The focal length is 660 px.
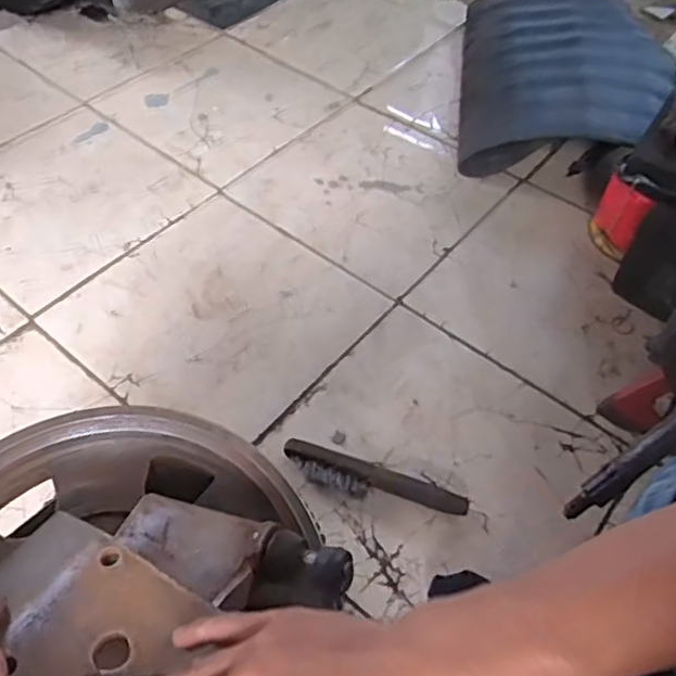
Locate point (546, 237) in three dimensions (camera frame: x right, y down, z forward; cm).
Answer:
(36.3, -17.7, 115.2)

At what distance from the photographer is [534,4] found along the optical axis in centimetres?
150.7

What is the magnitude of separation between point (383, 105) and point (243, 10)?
0.51m

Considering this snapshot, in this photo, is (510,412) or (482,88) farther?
(482,88)

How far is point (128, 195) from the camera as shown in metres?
1.17

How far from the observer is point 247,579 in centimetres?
43.7

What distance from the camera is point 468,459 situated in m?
0.91

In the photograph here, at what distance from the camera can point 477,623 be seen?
0.974 feet

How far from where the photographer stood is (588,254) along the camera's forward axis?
1.14 m

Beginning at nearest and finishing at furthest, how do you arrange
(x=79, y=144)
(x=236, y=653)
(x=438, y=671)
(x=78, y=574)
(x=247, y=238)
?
1. (x=438, y=671)
2. (x=236, y=653)
3. (x=78, y=574)
4. (x=247, y=238)
5. (x=79, y=144)

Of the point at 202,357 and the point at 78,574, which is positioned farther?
the point at 202,357

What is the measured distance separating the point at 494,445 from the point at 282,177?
64.1cm

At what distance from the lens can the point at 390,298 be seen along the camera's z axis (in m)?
1.07

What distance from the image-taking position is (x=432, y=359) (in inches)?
39.13

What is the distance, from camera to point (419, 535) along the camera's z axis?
835 millimetres

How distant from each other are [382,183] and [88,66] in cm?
73.0

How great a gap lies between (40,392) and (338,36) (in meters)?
1.08

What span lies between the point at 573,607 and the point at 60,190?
1139mm

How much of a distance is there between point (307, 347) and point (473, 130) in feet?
1.89

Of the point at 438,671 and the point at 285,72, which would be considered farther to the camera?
the point at 285,72

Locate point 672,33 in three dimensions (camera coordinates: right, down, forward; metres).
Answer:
(0.783, -0.716, 1.531)

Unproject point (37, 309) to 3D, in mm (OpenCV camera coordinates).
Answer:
(-476, -45, 1017)

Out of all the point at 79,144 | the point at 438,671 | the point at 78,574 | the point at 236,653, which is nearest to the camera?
the point at 438,671
